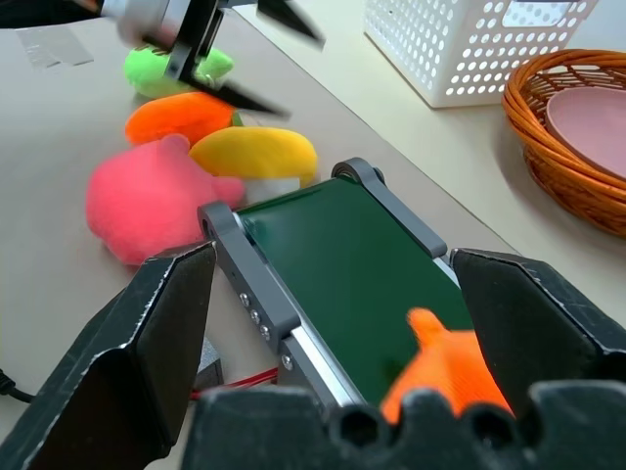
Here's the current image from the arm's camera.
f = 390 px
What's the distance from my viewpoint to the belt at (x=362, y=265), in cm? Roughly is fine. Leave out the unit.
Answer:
22
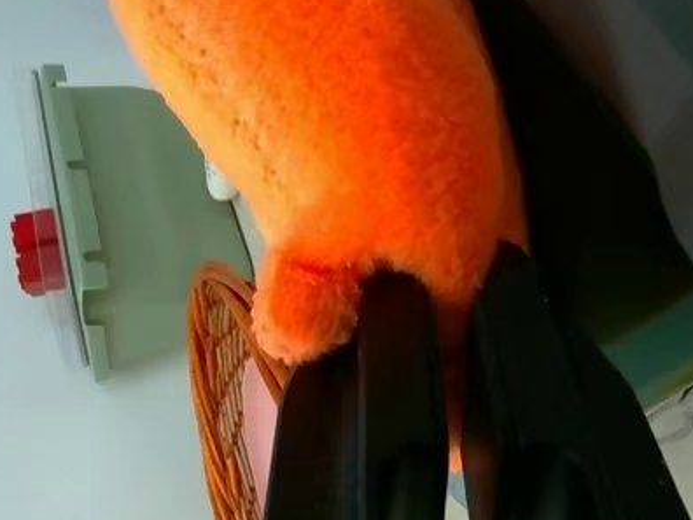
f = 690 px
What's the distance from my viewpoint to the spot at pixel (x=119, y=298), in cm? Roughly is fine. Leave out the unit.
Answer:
54
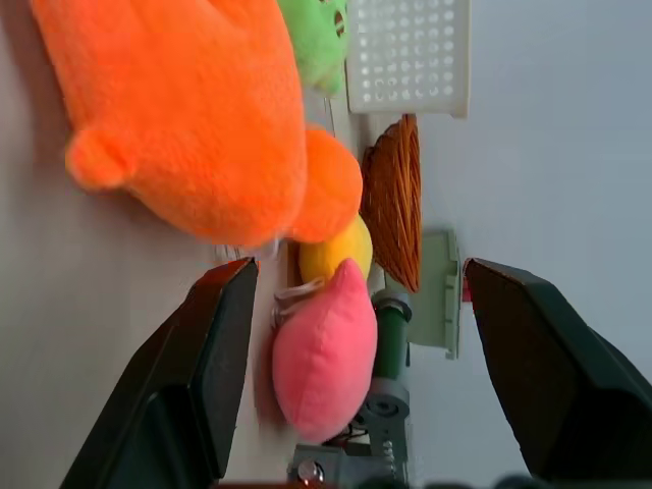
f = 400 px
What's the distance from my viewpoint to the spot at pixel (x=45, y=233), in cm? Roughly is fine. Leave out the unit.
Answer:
10
